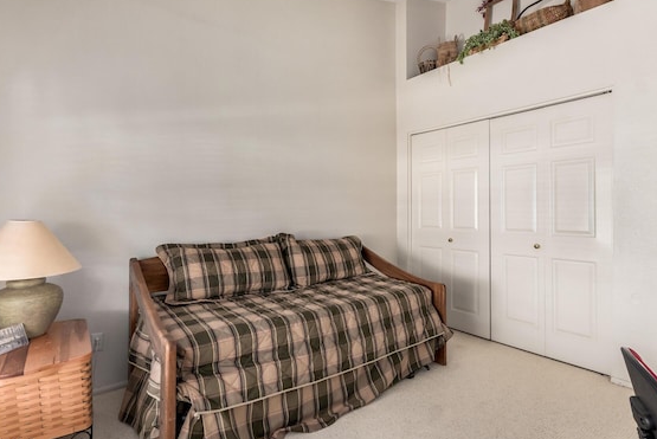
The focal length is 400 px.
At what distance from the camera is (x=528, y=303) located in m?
2.98

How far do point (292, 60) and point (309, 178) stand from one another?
0.95 metres

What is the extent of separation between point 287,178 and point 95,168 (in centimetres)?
133

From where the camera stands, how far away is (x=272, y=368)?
1.91m

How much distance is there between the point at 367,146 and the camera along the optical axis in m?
3.65

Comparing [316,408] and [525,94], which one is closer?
[316,408]

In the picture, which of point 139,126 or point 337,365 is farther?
point 139,126

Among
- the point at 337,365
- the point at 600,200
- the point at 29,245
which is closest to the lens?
the point at 29,245

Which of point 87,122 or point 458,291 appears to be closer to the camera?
point 87,122

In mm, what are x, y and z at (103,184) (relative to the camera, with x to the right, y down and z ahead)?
(-1391, -220, 2465)

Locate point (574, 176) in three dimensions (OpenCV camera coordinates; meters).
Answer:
(1.66, -0.29, 2.68)

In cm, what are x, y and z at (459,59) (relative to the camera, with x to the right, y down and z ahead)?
(107, -131, 325)

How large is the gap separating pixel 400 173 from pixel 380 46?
3.89 feet

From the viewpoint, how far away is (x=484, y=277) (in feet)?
10.7

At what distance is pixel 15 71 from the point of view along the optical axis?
2.23 meters

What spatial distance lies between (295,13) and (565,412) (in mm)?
3272

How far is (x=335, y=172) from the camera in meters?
3.45

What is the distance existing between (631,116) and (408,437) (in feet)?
7.24

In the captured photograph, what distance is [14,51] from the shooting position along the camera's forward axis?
2.23 m

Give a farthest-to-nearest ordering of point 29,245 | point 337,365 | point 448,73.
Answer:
point 448,73
point 337,365
point 29,245

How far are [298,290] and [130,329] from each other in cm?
106

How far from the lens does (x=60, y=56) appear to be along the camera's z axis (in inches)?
92.2

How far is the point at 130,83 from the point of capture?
8.35 feet
